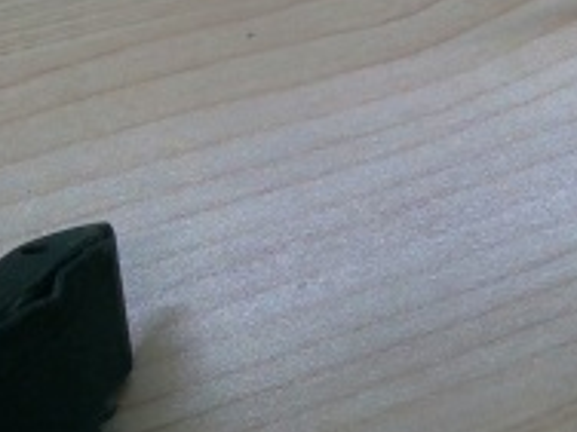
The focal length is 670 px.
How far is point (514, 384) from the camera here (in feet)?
0.305

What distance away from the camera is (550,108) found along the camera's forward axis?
4.42 inches

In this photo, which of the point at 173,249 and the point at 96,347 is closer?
the point at 96,347

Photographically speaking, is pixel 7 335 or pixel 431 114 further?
pixel 431 114

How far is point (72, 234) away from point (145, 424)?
0.100 ft

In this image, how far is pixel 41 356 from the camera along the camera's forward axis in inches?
2.88

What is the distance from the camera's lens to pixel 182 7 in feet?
0.430

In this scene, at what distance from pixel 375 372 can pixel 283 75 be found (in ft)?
0.184

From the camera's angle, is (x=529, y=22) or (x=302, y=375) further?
(x=529, y=22)

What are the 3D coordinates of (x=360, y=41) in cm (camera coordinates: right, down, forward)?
(1.4, -3.3, 12.3)

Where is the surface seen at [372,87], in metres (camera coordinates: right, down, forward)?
(0.015, -0.023, 0.118)

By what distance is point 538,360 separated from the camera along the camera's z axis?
0.094m

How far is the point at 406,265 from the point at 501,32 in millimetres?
51

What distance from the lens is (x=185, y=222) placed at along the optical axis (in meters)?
0.111

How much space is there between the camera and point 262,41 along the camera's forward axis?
0.412 ft

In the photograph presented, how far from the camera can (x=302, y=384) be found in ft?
0.318

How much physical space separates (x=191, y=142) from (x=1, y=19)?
4.9 cm

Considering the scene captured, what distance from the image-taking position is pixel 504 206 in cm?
10.5

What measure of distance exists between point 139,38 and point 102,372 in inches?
2.73

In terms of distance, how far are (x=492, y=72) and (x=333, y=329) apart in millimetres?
55

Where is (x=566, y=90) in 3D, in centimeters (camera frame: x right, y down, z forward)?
(5.0, -2.3, 11.4)

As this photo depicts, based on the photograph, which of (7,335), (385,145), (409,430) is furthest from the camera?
(385,145)

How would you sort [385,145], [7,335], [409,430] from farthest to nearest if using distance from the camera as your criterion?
[385,145] → [409,430] → [7,335]
